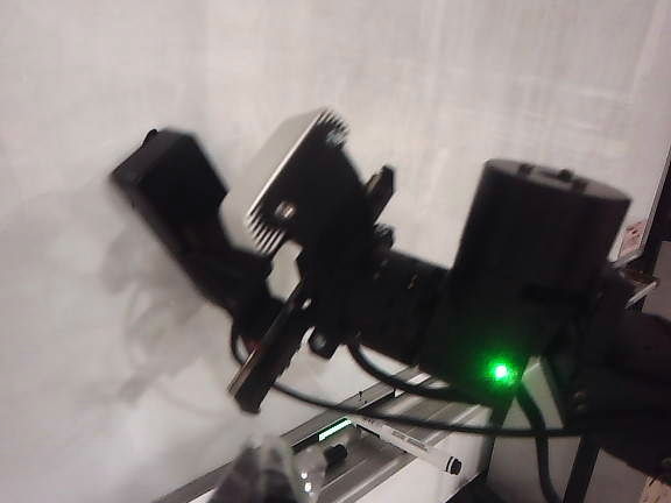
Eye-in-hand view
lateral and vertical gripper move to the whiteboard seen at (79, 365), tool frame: Left 13.9 cm and down 14.8 cm.
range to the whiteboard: 33.9 cm.
